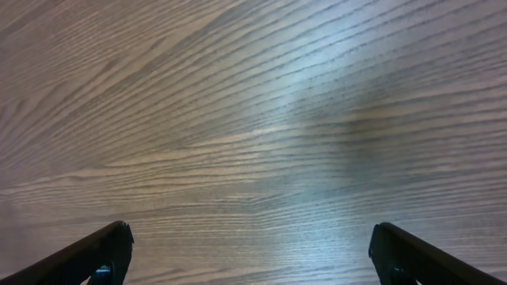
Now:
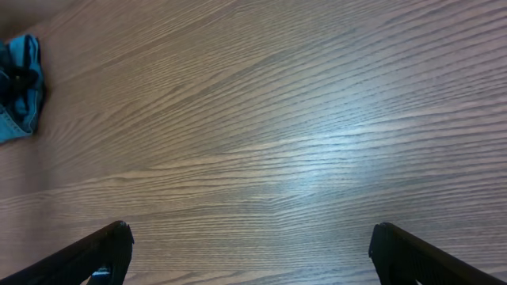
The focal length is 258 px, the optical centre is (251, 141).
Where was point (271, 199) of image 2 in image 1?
[250, 199]
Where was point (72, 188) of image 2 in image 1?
[26, 187]
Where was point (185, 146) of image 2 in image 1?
[139, 139]
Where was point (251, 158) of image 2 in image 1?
[221, 153]
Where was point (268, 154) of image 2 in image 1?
[241, 148]
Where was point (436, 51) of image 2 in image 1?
out of view
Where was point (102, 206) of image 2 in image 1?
[65, 206]
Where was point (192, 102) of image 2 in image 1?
[135, 83]
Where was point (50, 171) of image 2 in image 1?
out of view
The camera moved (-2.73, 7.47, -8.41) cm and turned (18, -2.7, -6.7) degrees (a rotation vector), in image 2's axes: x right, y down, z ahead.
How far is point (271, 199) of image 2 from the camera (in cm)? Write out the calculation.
Same point in image 1: (250, 199)
Lens distortion: small
Corrected for the turn = (250, 199) rotated by (-18, 2.7, 6.7) degrees = (250, 294)
Disparity in y = 294 − 199 = 95 px
Pixels from centre = 294 − 141 = 153 px
Depth = (focal length × move down − pixels from centre × move ahead) ÷ disparity = (258 × 7.47 − 153 × (-8.41)) ÷ 95 = (1927.26 − (-1286.73)) ÷ 95 = 3213.99 ÷ 95 = 33.8 cm
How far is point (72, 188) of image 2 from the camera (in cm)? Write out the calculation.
Same point in image 1: (26, 187)
Lens distortion: small
Corrected for the turn = (26, 187) rotated by (-18, 2.7, 6.7) degrees = (18, 246)
Disparity in y = 246 − 188 = 58 px
Pixels from centre = 246 − 141 = 105 px
Depth = (focal length × move down − pixels from centre × move ahead) ÷ disparity = (258 × 7.47 − 105 × (-8.41)) ÷ 58 = (1927.26 − (-883.05)) ÷ 58 = 2810.31 ÷ 58 = 48.5 cm
